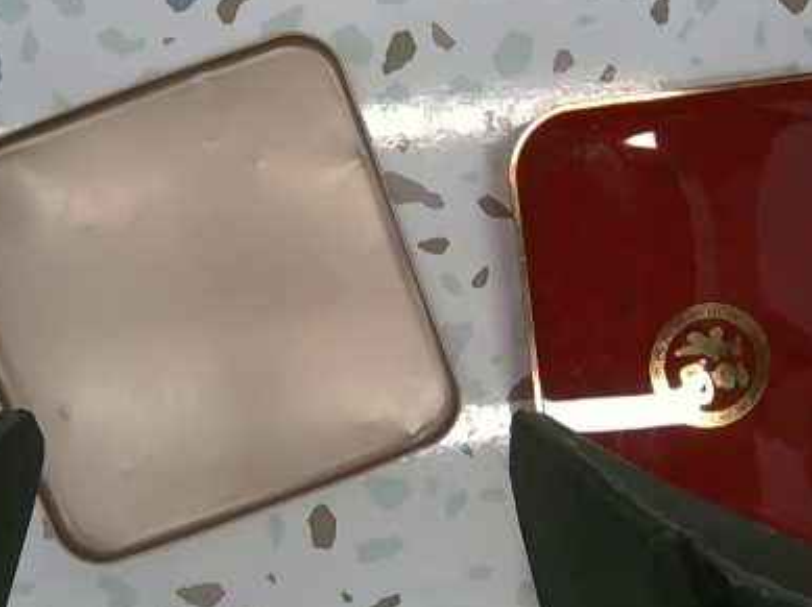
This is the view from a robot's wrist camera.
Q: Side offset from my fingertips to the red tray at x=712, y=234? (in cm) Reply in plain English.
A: From here, 18.4 centimeters right.
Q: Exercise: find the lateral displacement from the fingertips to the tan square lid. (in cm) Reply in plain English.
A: About 4.9 centimeters left, I think.
